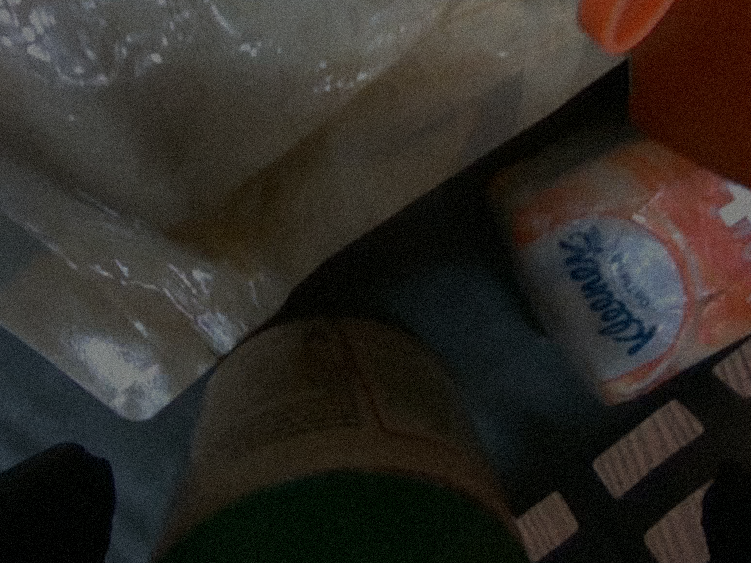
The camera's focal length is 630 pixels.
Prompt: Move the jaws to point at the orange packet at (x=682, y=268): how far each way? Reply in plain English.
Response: 5.5 cm to the right and 1.7 cm up to line up with the orange packet at (x=682, y=268).

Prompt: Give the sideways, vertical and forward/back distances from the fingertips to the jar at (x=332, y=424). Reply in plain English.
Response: It needs 1.0 cm to the left, 0.6 cm up and 0.6 cm forward.

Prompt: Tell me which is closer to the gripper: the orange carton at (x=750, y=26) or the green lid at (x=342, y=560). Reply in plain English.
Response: The green lid.

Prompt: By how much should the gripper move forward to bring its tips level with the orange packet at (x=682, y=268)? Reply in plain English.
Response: Roughly 3.9 cm ahead of the tips.

